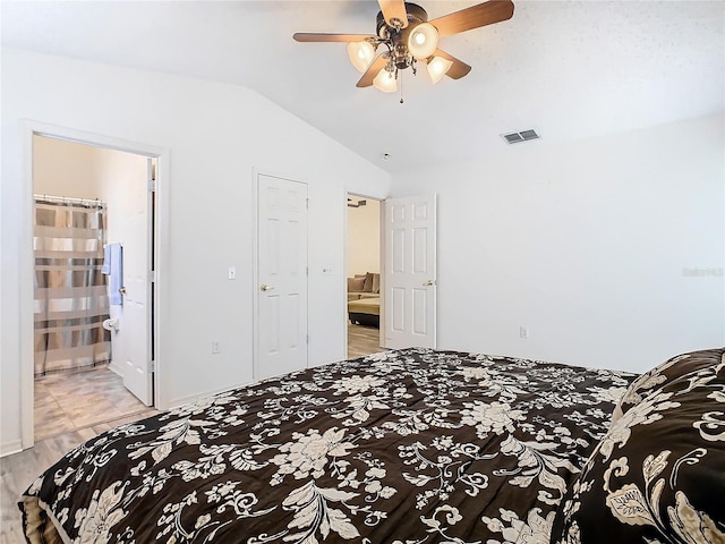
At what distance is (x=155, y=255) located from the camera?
311cm

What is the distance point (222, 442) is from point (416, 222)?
412 cm

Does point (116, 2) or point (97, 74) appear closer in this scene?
point (116, 2)

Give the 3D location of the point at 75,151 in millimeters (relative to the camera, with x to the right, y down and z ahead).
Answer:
(-3484, -1464, 4660)

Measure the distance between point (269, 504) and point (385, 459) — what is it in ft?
1.04

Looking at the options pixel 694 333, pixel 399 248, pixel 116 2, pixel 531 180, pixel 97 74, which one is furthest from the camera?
pixel 399 248

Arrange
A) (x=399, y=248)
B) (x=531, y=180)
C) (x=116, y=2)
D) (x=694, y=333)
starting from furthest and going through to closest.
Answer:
(x=399, y=248) > (x=531, y=180) > (x=694, y=333) > (x=116, y=2)

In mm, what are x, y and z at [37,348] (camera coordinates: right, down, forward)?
(-3403, 802, 4027)

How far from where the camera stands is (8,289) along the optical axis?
2.38 metres

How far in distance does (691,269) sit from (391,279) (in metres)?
3.08

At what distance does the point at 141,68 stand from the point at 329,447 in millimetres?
3151

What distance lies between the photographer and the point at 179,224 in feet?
10.3

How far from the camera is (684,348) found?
10.8 feet

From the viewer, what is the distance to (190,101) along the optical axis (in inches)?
126

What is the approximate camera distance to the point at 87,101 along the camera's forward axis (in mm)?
2688

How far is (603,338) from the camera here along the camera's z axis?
12.1 ft

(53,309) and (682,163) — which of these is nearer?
(682,163)

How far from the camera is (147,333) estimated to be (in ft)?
10.4

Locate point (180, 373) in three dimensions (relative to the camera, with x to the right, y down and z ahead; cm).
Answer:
(-149, 83, 315)

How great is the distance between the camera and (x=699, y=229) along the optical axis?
324 cm

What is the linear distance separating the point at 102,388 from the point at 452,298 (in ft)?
12.4

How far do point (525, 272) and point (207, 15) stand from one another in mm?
3599

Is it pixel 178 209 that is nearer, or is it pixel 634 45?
pixel 634 45
